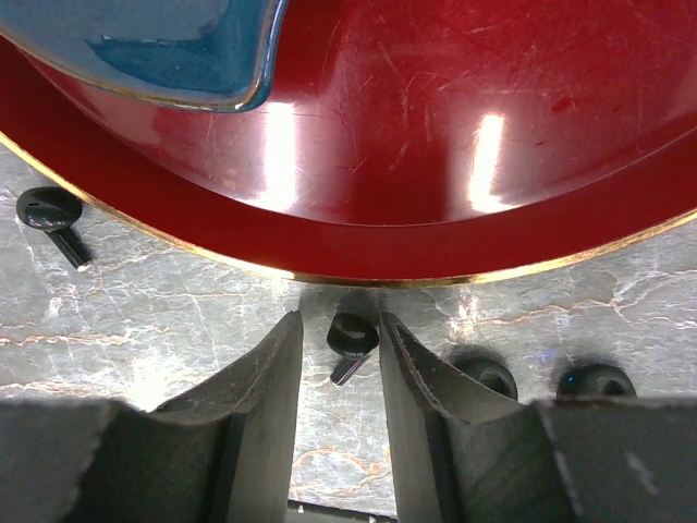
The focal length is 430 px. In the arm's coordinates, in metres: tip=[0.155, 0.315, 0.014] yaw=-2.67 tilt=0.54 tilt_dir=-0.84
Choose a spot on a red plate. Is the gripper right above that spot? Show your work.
Red plate: at (447, 142)
Spot straight below the gripper: (340, 321)
Error right in the picture ≈ 0.032 m
Error up in the picture ≈ 0.061 m
Picture right, in the arm's axes = (cos(yaw), sin(yaw)) = (cos(-2.67), sin(-2.67)) = (-0.891, -0.454)
Picture up, in the arm's axes = (-sin(yaw), cos(yaw)) = (0.454, -0.891)
Move = error right × picture right + error up × picture up = 0.032 × (-0.891, -0.454) + 0.061 × (0.454, -0.891) = (-0.001, -0.069) m
Goal = tip + move = (0.155, 0.315) + (-0.001, -0.069) = (0.154, 0.246) m
Distance to move = √((-0.001)² + (-0.069)²) = 0.069 m
Lined up (within 0.02 m)? 0.069 ≥ 0.02, so no
